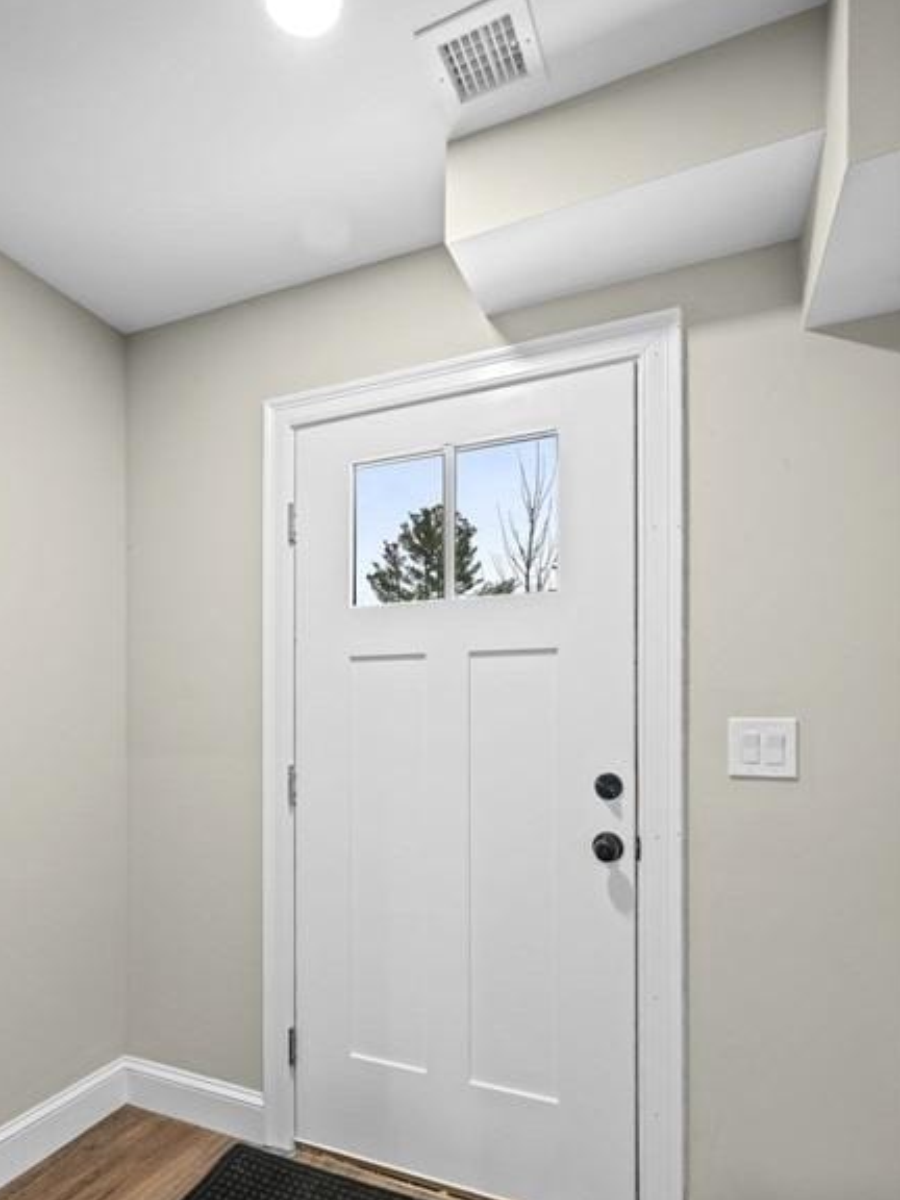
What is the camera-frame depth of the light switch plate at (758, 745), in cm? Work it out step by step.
Edge pixels: (727, 748), (798, 748)
Real span across the line of sight: about 15.3 cm
Span in pixels = 798 - 727 = 71 px
Focal length: about 770 px
Depth = focal length * real span / span in pixels = 770 * 15.3 / 71 = 165.9 cm
